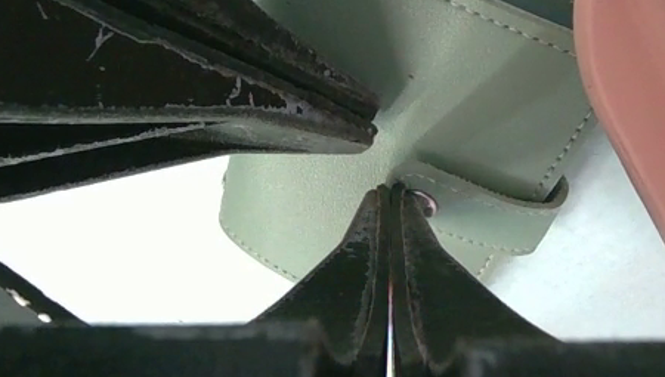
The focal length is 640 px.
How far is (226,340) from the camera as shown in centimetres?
3.4

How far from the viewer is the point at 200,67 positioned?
3.77 inches

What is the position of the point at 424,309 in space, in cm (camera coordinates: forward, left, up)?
(8.1, -1.2, -1.5)

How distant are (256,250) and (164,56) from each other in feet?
0.336

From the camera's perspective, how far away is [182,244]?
0.232 metres

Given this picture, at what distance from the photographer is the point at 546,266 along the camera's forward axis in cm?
17.1

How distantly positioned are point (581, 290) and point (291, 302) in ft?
0.373

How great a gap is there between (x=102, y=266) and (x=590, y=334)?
7.19 inches

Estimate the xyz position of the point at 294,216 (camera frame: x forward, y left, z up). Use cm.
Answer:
(17.3, 0.9, -0.7)

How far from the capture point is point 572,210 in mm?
156

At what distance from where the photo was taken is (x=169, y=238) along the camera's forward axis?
0.232m

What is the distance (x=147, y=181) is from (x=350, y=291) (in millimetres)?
143

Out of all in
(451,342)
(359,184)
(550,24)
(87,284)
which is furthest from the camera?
(87,284)

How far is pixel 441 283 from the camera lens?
0.090m

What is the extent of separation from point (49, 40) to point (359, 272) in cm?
5.1

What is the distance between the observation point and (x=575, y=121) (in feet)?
0.412

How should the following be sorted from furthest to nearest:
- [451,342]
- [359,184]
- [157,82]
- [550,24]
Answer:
[359,184] > [550,24] > [157,82] > [451,342]

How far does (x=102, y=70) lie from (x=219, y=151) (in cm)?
5.0

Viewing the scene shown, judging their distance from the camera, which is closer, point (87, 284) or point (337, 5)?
point (337, 5)

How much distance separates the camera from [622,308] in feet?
0.558

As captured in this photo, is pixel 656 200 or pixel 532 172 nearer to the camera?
pixel 656 200

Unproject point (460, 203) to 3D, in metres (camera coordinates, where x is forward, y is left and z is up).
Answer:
(0.145, -0.030, -0.003)

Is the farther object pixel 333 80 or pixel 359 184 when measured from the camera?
pixel 359 184
